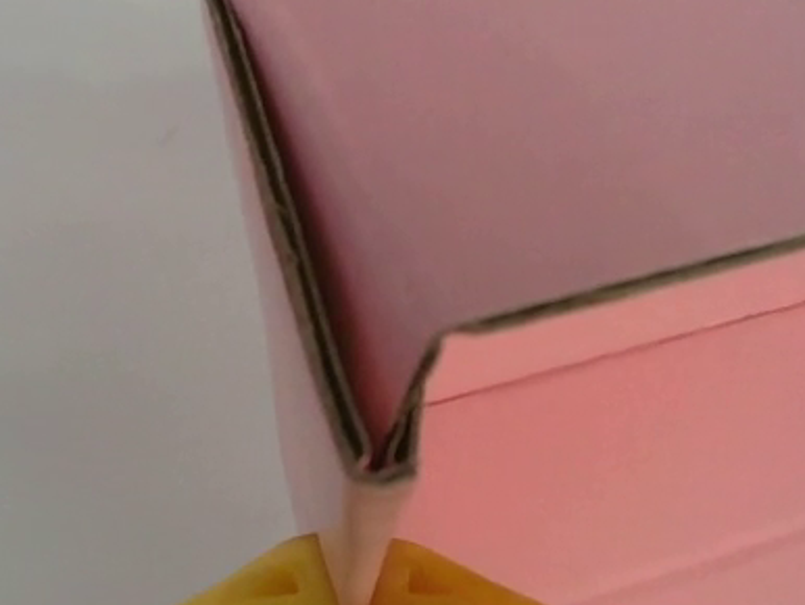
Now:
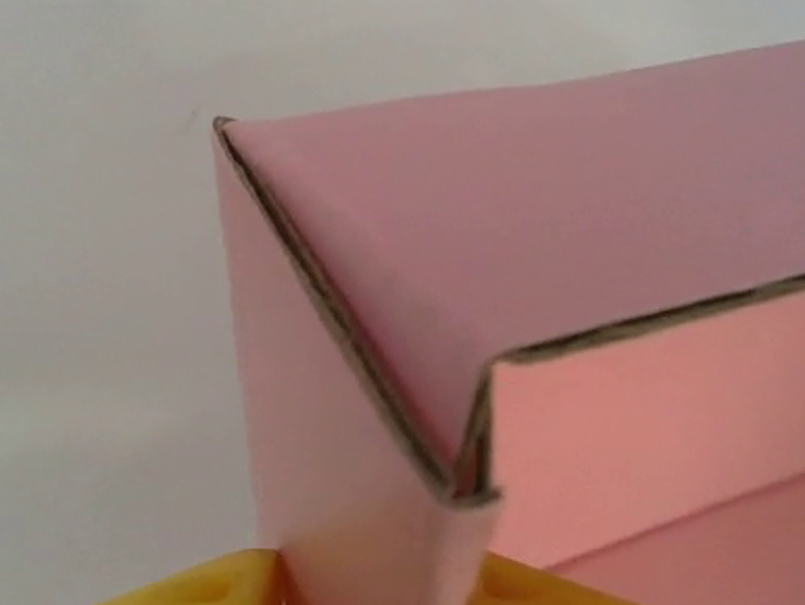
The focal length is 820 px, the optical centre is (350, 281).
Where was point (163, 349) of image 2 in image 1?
[138, 322]
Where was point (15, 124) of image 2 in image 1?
[20, 127]
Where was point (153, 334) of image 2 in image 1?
[130, 310]
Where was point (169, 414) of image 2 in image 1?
[141, 376]
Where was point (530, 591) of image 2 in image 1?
on the gripper
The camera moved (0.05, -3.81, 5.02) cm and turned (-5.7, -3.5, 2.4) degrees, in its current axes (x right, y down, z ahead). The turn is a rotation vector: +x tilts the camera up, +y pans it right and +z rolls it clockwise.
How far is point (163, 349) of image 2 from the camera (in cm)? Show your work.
Same point in image 1: (138, 322)
Lens distortion: small
With the camera's turn undone = (138, 322) rotated by (5.7, 3.5, -2.4) degrees = (191, 248)
Parallax in y = 248 − 349 = -101 px
Pixels from centre = 248 − 281 = -33 px
Depth = (focal length × move down − pixels from centre × move ahead) ÷ parallax = (820 × (-3.81) − (-33) × 5.02) ÷ (-101) = (-3124.2 − (-165.66)) ÷ (-101) = -2958.54 ÷ (-101) = 29.3 cm
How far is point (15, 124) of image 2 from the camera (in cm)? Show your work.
Same point in image 1: (20, 127)
Lens distortion: small
With the camera's turn undone = (20, 127) rotated by (5.7, 3.5, -2.4) degrees = (62, 58)
Parallax in y = 58 − 124 = -66 px
Pixels from centre = 58 − 281 = -223 px
Depth = (focal length × move down − pixels from centre × move ahead) ÷ parallax = (820 × (-3.81) − (-223) × 5.02) ÷ (-66) = (-3124.2 − (-1119.46)) ÷ (-66) = -2004.74 ÷ (-66) = 30.4 cm
